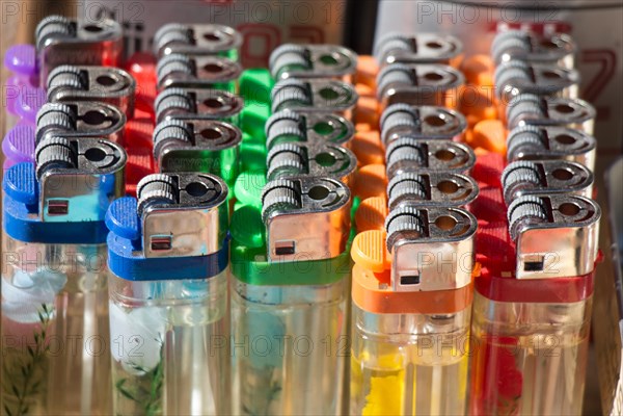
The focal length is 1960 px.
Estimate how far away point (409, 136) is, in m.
0.374
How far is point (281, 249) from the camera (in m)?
0.350
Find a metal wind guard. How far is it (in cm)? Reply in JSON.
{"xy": [430, 248], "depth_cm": 34.1}
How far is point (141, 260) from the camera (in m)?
0.347
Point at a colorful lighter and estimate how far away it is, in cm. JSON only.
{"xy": [418, 49], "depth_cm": 41.6}
